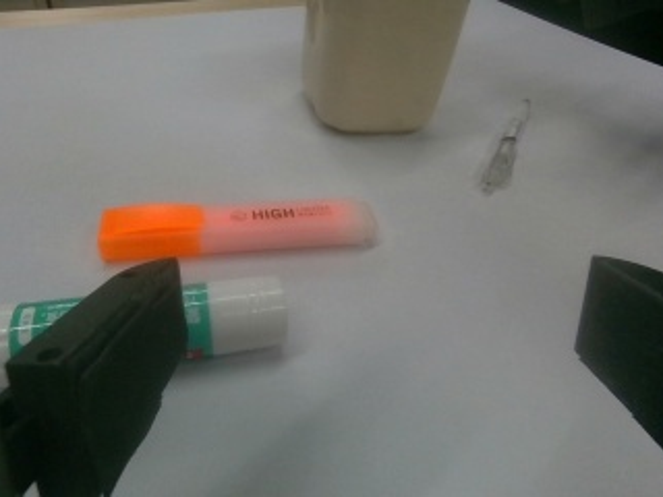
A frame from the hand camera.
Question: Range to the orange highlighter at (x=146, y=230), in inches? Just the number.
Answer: 7.3

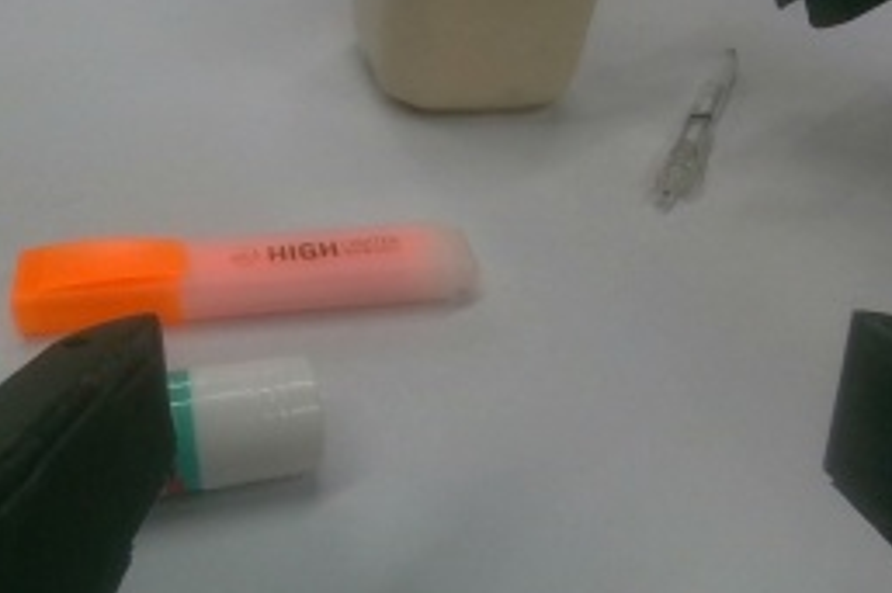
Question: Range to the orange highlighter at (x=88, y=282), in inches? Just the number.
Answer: 7.4

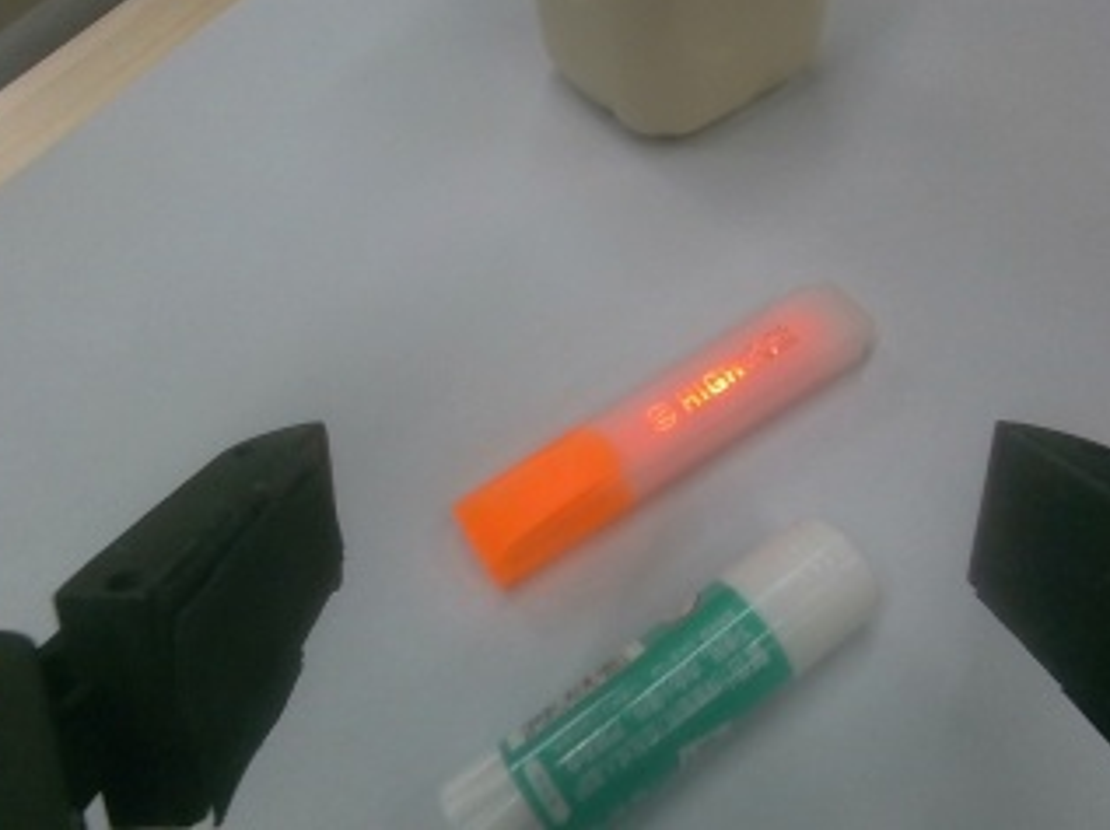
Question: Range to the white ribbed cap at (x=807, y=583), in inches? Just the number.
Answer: 6.2

